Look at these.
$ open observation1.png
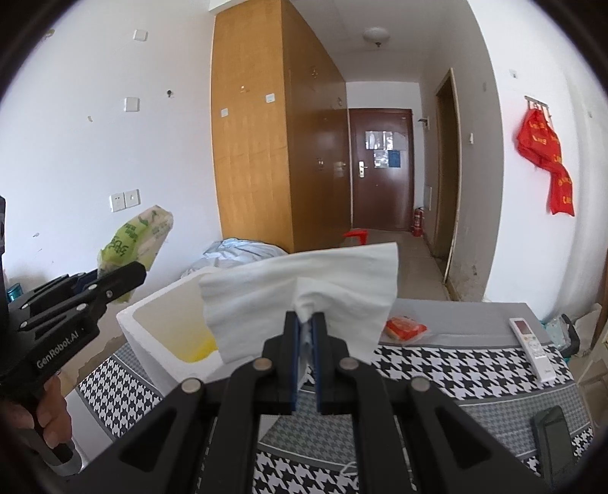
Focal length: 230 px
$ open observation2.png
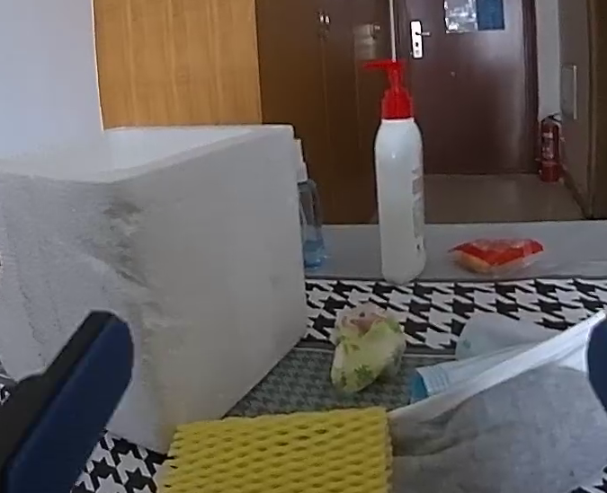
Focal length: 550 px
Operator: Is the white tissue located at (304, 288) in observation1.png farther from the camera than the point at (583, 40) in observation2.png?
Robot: No
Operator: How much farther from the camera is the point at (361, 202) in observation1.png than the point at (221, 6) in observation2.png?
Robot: 2.20 m
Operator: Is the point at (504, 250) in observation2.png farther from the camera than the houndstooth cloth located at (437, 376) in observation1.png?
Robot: Yes
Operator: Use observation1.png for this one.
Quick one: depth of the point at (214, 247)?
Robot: 1.59 m
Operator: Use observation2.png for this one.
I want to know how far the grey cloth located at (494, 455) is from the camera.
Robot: 0.23 m
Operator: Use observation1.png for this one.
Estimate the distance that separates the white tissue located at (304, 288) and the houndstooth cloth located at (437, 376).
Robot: 0.32 m
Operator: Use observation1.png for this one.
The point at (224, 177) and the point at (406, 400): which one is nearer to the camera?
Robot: The point at (406, 400)
